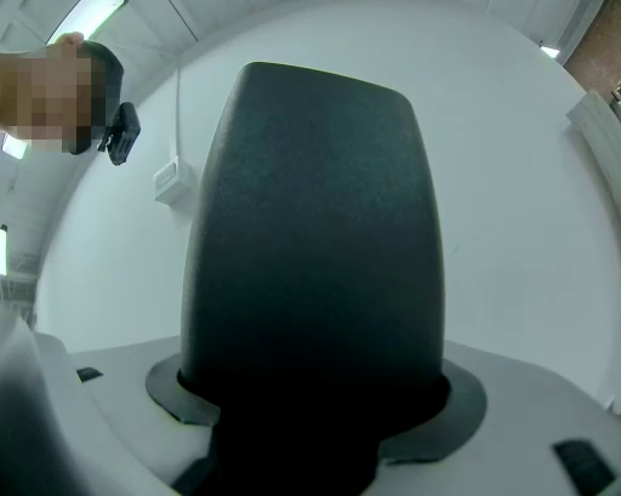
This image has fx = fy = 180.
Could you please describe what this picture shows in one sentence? A large dark, rounded block-like part fills the middle of a wide-angle view of a white-walled room with bright ceiling lights, while a person with a blurred face and a dark cap with a device attached appears sideways at the upper left.
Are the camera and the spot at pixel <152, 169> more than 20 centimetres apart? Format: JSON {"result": true}
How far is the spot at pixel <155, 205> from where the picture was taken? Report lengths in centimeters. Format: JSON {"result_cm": 38.3}
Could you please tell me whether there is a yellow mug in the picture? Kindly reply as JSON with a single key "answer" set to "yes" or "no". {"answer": "no"}
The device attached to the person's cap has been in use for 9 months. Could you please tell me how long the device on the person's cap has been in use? 9 months
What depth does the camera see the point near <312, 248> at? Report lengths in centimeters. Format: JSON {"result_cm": 7.3}
